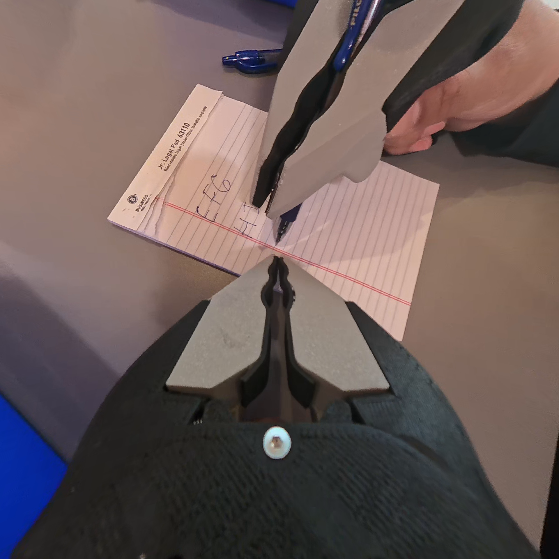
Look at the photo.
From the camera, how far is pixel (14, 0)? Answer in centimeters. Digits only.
18.8
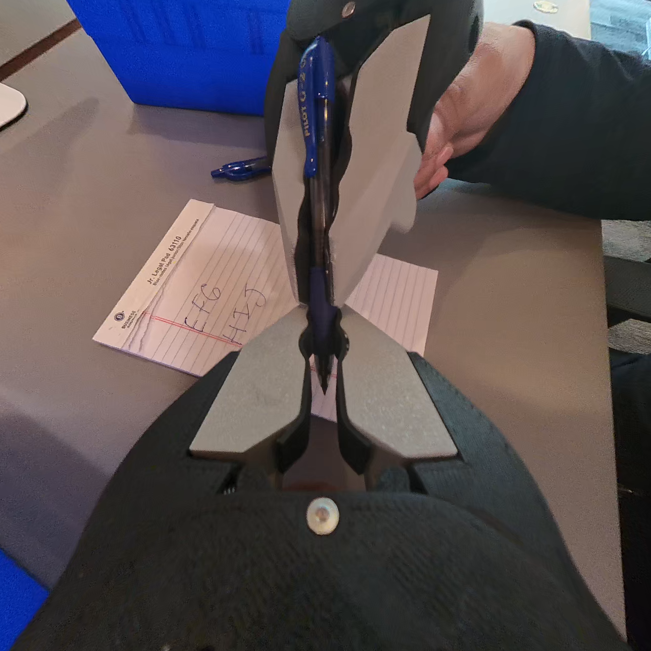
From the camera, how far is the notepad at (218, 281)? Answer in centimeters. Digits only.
19.5
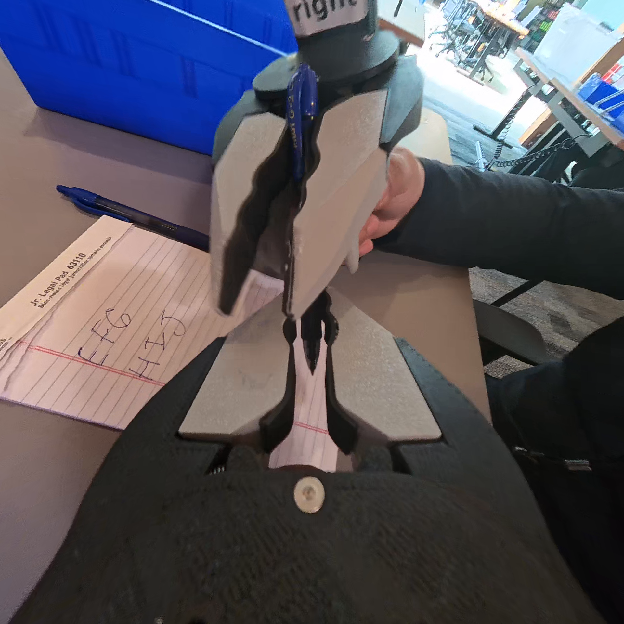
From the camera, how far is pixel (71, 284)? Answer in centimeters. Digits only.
16.3
